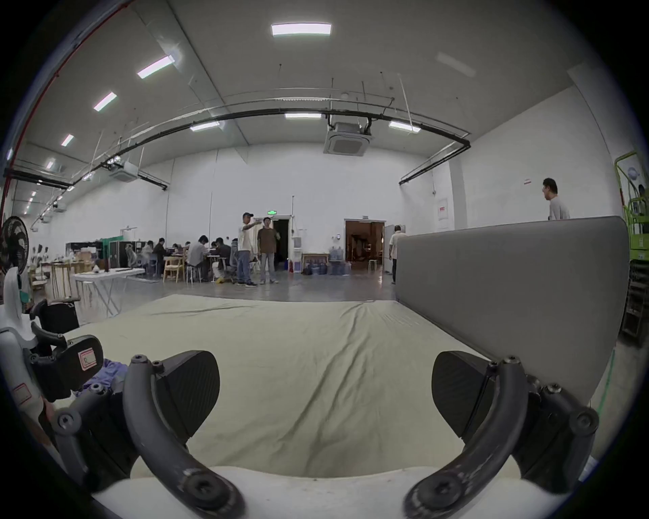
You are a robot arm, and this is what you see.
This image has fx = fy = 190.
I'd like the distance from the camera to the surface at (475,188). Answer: 563 cm
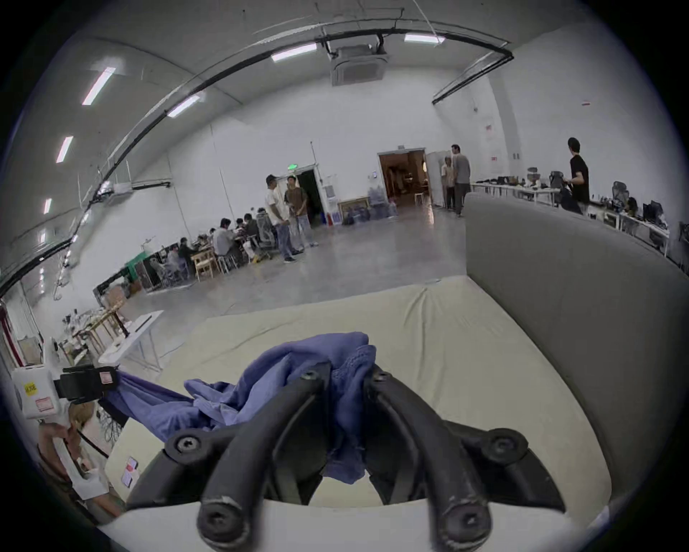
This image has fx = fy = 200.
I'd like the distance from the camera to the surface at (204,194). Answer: 616 cm
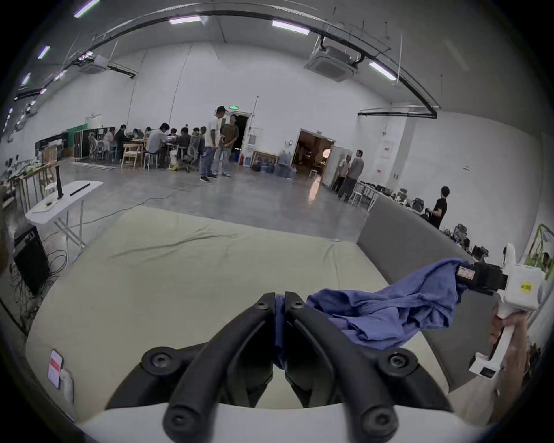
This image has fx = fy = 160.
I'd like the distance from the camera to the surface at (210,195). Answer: 287 cm
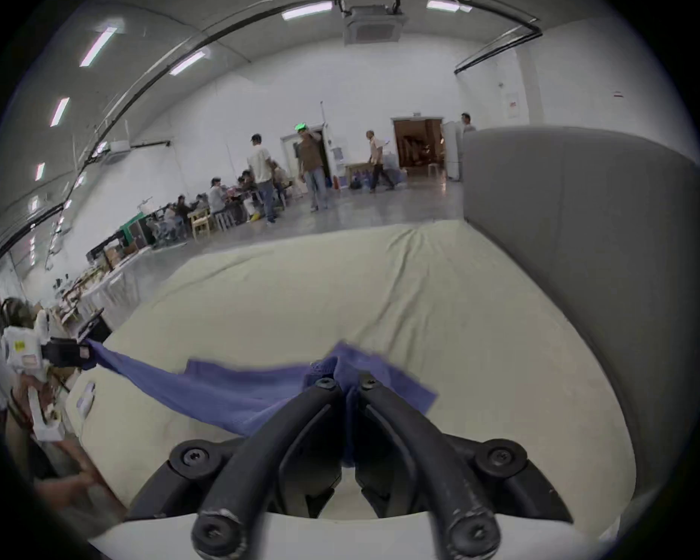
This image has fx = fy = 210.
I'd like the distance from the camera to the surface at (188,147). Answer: 541 cm
